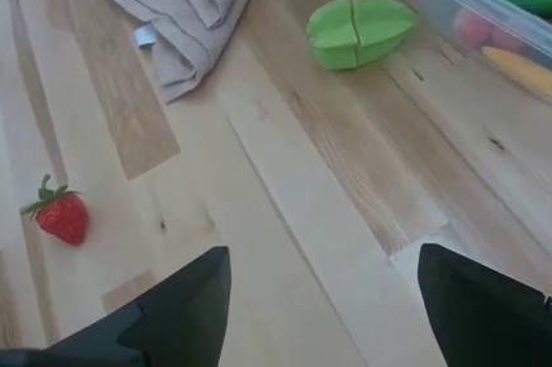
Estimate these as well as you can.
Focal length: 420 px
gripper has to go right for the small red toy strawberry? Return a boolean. false
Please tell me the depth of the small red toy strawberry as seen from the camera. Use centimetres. 28.6 cm
